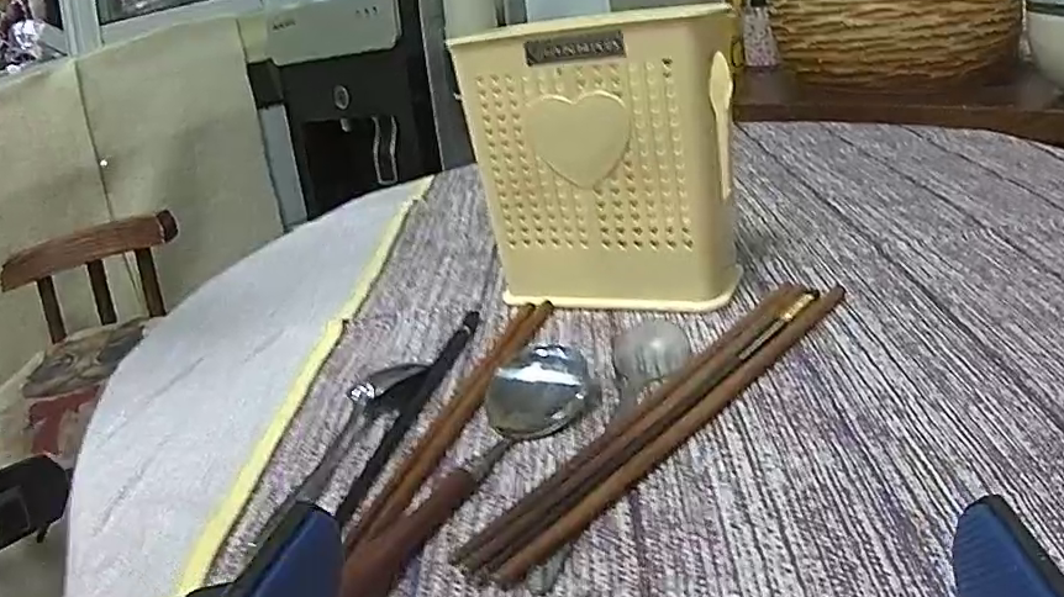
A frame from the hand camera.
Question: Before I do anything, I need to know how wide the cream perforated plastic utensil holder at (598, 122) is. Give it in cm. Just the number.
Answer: 13.5

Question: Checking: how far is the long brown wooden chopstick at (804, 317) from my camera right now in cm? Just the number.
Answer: 36.9

